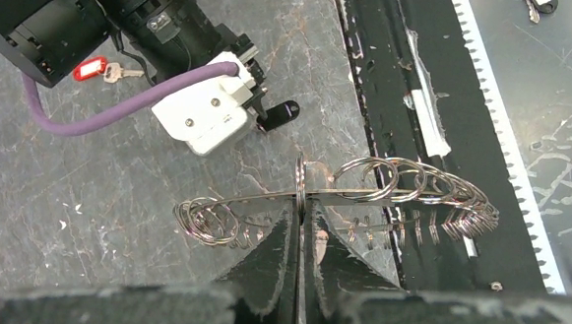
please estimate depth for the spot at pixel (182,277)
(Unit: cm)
43.4 centimetres
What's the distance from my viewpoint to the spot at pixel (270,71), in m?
0.465 metres
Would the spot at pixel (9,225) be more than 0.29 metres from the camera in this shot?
yep
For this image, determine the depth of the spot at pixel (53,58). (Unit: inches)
10.3 inches
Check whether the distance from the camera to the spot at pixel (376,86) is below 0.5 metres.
yep
